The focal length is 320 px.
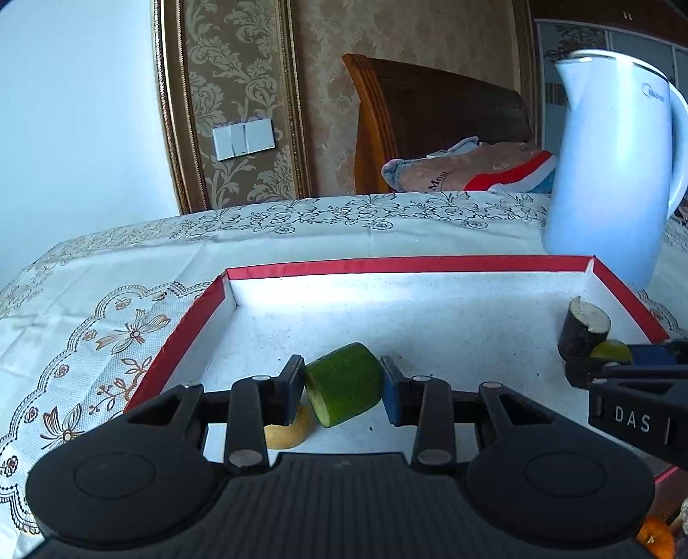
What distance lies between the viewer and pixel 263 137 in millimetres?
819

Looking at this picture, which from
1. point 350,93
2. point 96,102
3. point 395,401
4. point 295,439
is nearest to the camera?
point 395,401

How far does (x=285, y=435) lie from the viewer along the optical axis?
139mm

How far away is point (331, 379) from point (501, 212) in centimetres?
39.4

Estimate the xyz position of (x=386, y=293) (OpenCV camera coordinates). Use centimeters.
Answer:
(3.5, 0.5, 24.3)

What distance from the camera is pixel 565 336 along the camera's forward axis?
17.0cm

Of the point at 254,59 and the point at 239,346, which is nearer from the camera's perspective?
the point at 239,346

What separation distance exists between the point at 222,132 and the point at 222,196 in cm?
17.7

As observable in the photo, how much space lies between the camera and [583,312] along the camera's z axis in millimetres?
163

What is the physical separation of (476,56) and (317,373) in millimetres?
2114

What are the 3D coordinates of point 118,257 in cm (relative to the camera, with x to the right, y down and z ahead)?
(-32.3, -4.3, 38.8)

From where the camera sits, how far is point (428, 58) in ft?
3.969

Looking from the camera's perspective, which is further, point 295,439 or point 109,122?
point 109,122

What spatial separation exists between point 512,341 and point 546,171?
1502mm

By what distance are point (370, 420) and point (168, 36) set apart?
0.886 metres

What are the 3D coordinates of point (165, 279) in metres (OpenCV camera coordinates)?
(-0.193, -0.008, 0.318)

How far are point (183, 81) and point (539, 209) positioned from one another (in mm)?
816

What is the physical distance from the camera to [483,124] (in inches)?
57.90

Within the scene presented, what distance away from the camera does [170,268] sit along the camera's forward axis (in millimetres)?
339

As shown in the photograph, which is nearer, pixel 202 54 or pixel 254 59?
pixel 202 54

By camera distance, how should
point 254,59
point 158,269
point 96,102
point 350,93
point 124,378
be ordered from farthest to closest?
1. point 350,93
2. point 254,59
3. point 96,102
4. point 158,269
5. point 124,378

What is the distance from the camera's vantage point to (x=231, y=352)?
212mm

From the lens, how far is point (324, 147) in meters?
1.030
